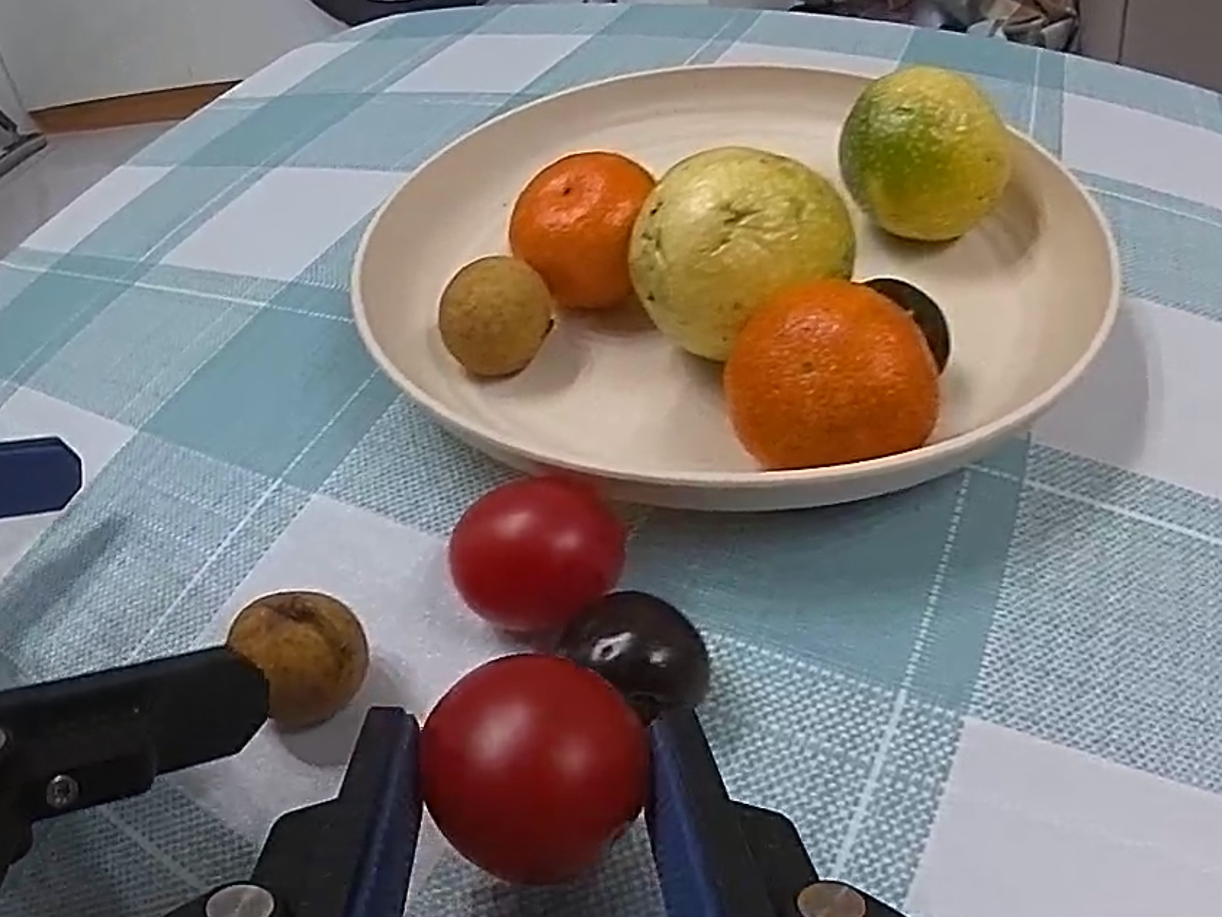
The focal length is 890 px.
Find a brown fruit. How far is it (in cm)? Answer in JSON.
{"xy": [306, 642], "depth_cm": 15.3}
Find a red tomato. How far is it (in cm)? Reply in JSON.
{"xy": [531, 746], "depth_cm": 10.8}
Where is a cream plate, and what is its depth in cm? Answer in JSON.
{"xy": [613, 405], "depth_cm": 20.5}
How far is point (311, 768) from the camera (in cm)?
16.0
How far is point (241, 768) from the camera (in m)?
0.163
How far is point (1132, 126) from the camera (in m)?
0.267
